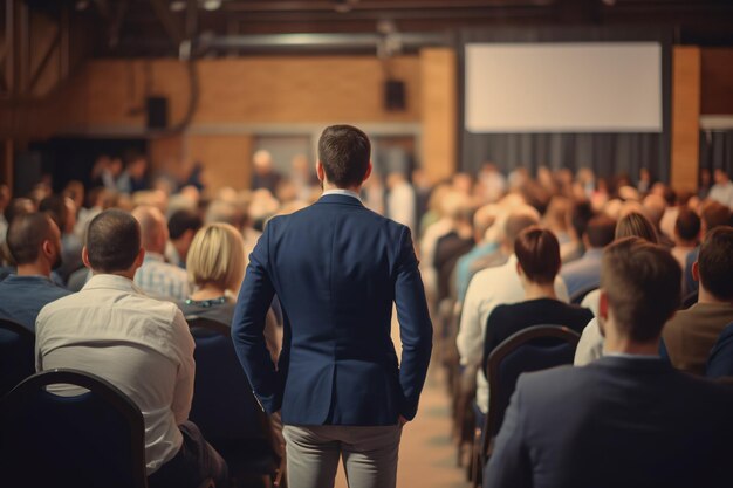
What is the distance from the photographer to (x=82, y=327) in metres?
2.61

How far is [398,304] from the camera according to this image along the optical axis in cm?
240

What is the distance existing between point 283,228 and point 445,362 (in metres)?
4.08

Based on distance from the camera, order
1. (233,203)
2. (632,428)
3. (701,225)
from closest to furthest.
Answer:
(632,428)
(701,225)
(233,203)

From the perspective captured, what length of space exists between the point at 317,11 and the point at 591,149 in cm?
551

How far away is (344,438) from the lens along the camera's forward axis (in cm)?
241

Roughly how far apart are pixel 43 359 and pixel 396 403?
38.8 inches

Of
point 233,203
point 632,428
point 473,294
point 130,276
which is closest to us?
point 632,428

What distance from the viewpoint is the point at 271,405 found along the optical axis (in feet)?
8.08

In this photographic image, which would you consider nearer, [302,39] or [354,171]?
[354,171]

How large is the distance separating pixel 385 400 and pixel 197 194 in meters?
10.2

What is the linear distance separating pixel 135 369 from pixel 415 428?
10.8 ft

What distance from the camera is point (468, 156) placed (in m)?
15.2

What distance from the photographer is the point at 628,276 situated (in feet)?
5.83

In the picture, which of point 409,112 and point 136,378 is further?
point 409,112

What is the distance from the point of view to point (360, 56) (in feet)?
53.8

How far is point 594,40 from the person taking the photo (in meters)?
15.0

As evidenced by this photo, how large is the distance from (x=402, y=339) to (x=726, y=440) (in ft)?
2.80

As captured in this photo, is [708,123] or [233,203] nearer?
[233,203]

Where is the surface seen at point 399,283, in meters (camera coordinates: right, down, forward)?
(0.08, 0.10, 2.38)

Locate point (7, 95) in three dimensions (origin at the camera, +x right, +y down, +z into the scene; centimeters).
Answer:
(-520, -216, 1393)

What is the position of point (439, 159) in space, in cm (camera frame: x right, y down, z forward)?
(116, -134, 1527)

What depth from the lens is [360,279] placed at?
2389mm
